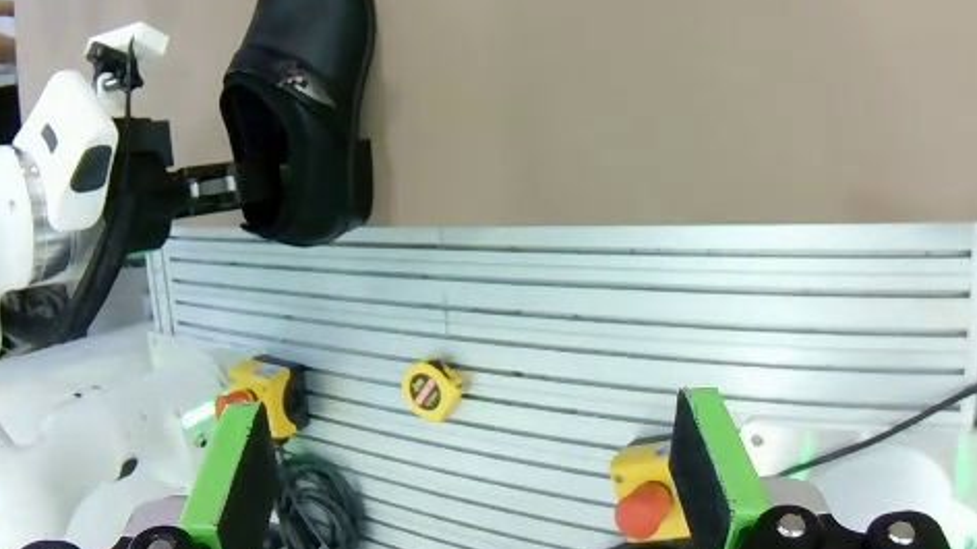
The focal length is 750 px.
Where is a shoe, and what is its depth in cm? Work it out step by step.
Location: (292, 83)
Opposite edges: (231, 67), (367, 69)
Span in pixels = √((367 - 231)² + (69 - 67)²) = 136 px
Real span ≈ 10.0 cm
Distance = focal length · real span / span in pixels = 750 · 10.0 / 136 = 55.1 cm
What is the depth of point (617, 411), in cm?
64.4
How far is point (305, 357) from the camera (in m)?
0.86
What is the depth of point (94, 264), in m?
0.41
